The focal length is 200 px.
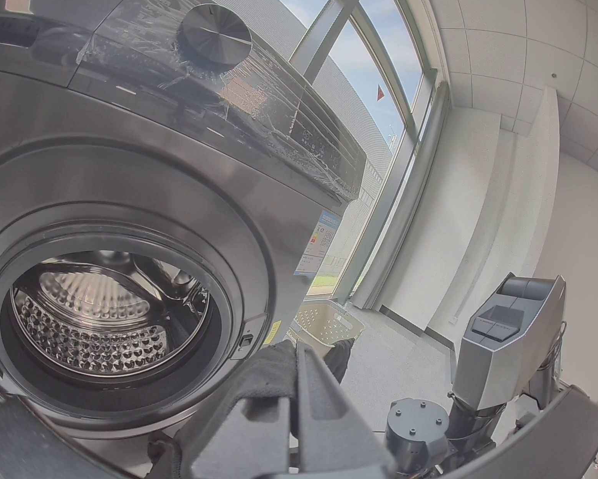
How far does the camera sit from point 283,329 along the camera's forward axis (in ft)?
1.212

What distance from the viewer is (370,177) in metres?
1.656

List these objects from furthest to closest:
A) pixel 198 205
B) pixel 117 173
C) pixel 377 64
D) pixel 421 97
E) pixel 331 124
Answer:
1. pixel 421 97
2. pixel 377 64
3. pixel 331 124
4. pixel 198 205
5. pixel 117 173

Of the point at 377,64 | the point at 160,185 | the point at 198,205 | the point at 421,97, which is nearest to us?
the point at 160,185

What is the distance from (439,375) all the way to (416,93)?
8.951 feet

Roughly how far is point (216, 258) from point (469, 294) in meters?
2.611

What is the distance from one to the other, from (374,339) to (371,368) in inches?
17.39

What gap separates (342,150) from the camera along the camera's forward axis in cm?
27.6

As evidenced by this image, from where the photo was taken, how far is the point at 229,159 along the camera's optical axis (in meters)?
0.169

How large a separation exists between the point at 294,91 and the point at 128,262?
484mm

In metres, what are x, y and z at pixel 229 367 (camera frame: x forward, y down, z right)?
(0.313, 0.234, -0.124)

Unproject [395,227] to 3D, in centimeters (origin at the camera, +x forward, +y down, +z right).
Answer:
(196.2, -12.4, 99.4)

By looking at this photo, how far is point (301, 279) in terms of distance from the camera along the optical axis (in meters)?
0.337

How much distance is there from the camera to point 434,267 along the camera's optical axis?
1.886 m

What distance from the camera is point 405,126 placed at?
1779mm

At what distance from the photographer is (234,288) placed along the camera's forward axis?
0.252 metres

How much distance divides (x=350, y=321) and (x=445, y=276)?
1.563 metres

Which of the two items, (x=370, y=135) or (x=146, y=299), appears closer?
(x=146, y=299)

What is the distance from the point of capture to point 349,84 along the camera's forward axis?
1.048 meters

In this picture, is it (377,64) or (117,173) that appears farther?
(377,64)

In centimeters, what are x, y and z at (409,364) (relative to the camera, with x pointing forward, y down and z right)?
(132.2, 99.2, 89.1)

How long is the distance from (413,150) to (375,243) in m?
1.042

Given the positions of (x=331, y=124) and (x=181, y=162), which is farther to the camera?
(x=331, y=124)
